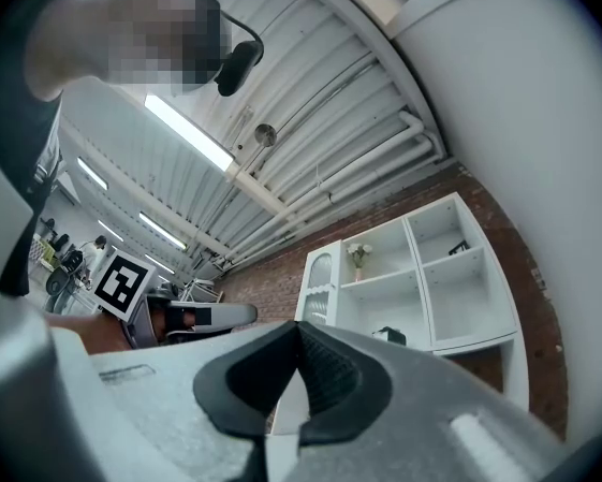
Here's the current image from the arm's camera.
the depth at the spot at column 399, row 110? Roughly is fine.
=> 1.1 m
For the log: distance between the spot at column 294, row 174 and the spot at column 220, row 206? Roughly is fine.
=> 1.5 m
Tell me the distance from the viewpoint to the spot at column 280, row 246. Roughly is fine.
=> 2.4 m
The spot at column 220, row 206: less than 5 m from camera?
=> Yes
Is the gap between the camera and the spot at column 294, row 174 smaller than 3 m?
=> Yes
